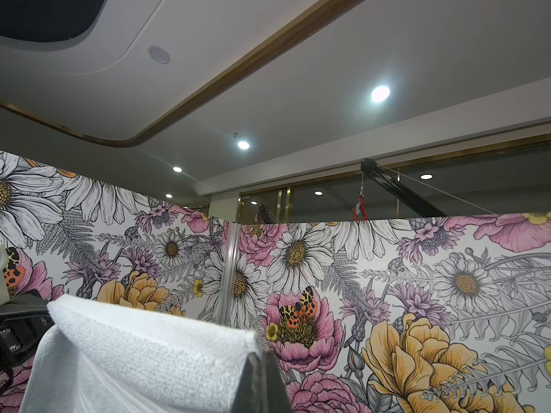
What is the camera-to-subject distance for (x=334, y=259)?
0.822m

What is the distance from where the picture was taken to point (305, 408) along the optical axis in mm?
746

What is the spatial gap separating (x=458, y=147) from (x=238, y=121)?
1.820 meters

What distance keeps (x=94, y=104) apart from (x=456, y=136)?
302.2 centimetres

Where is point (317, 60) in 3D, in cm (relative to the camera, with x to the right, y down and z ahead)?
(25.2, -84.5, 163.0)

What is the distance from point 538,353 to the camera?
50.3 centimetres

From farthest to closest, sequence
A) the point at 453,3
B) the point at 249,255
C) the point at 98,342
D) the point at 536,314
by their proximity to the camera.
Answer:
the point at 453,3
the point at 249,255
the point at 536,314
the point at 98,342

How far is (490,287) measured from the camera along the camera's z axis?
575 millimetres

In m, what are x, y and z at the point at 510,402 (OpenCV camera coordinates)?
(0.470, 0.369, 0.505)

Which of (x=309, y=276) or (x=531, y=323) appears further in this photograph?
(x=309, y=276)

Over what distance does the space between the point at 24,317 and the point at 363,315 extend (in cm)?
73.3

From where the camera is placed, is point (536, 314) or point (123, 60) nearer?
point (536, 314)

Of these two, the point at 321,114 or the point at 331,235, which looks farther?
the point at 321,114

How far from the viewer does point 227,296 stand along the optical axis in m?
1.056

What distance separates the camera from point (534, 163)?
1.884 meters

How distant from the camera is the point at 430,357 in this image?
601 millimetres

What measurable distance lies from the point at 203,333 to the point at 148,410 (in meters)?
0.052

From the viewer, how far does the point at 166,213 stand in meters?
0.887

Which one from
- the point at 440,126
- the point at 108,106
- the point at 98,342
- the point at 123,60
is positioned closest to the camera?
the point at 98,342

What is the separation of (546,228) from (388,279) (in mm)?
328

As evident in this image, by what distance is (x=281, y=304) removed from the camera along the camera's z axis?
0.900m

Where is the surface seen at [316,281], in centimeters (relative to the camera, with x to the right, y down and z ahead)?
(13.6, 24.1, 84.0)

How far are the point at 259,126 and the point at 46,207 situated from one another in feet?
6.166
